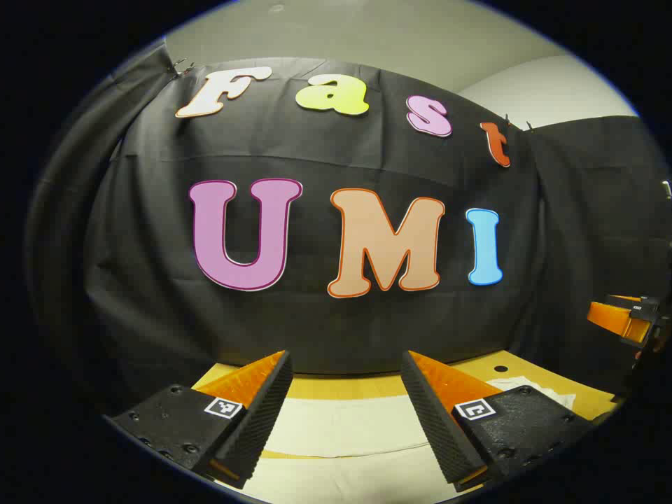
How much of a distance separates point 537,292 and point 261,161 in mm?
1160

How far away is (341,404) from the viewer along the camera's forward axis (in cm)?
47.2

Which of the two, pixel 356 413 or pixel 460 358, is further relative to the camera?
pixel 460 358

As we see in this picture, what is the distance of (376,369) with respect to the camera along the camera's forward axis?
630 mm

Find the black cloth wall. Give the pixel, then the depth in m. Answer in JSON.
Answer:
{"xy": [338, 329], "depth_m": 0.626}

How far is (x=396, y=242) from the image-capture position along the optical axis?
0.607m

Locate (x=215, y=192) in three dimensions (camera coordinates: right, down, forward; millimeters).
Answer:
(-343, -193, 552)

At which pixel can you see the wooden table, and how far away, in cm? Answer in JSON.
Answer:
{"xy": [352, 385], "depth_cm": 58.1}

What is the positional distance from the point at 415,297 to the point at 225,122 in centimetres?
87.3

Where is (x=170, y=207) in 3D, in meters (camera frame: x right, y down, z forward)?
(-0.510, -0.156, 0.536)

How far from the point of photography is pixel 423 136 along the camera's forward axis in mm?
634

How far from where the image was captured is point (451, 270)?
64.8 centimetres

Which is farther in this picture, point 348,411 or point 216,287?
point 216,287

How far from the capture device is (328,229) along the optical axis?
59.7cm

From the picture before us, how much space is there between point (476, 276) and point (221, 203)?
83.5 centimetres

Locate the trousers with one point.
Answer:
[341, 427]

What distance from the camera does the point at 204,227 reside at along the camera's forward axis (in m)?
0.557

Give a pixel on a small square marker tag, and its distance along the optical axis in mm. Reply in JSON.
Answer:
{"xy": [223, 407], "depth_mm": 58}

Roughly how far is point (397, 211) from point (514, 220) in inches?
19.93

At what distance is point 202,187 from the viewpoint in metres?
0.547
